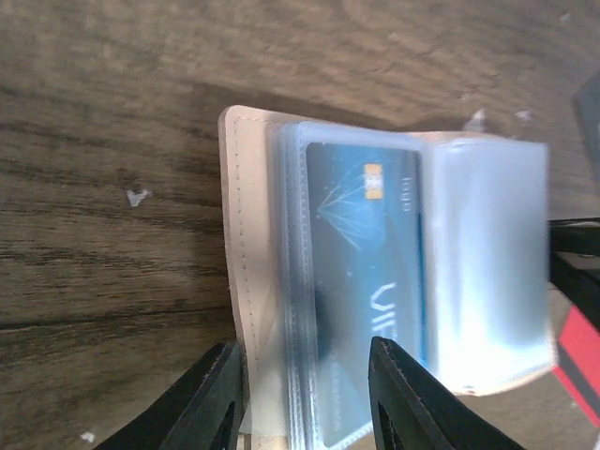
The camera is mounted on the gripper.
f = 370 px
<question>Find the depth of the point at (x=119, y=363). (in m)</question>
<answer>Approx. 0.096 metres.</answer>
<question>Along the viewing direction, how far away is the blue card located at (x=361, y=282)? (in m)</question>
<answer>Approx. 0.112 metres.</answer>
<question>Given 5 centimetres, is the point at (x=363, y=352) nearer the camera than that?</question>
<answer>No.</answer>
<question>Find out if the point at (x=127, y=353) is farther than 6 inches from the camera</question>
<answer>No.</answer>
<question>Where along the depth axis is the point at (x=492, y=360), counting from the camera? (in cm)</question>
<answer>Approx. 13.1 centimetres.</answer>
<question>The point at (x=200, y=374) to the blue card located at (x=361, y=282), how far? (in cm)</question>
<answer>Approx. 5.6 centimetres.</answer>
